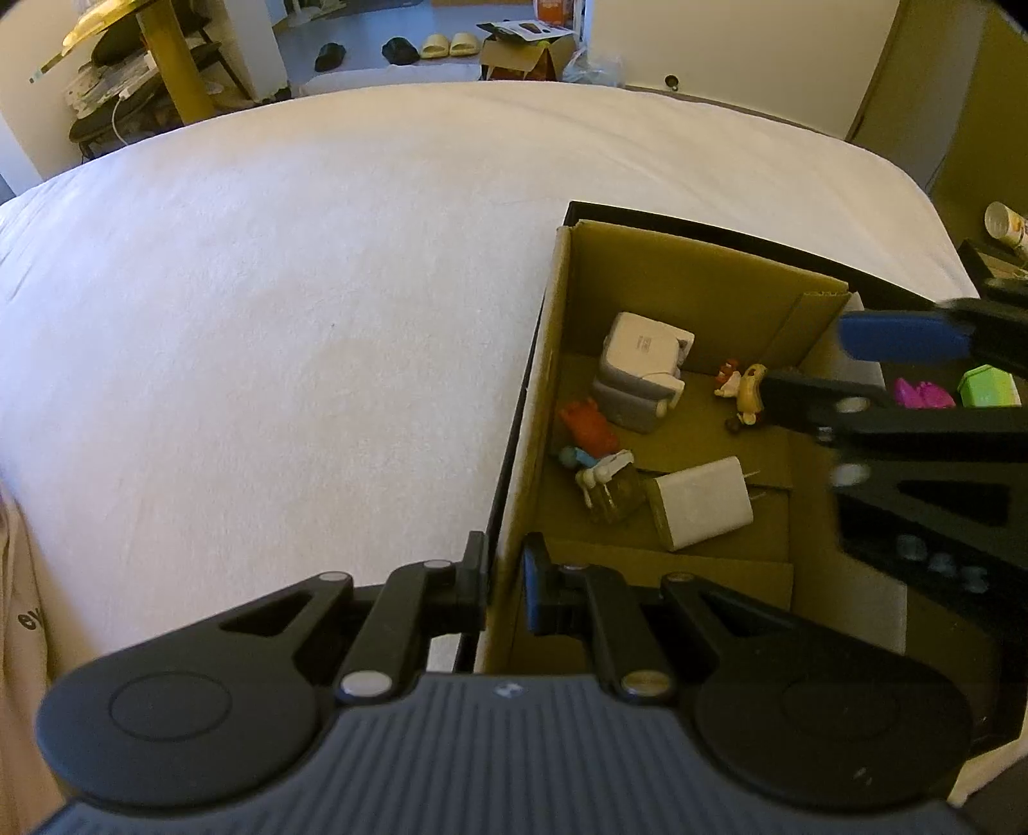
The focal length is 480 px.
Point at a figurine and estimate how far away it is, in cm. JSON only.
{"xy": [590, 430], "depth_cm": 22.2}
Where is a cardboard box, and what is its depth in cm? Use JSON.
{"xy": [505, 62], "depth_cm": 109.6}
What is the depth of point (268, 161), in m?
0.406
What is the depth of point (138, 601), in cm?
22.2
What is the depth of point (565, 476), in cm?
23.8
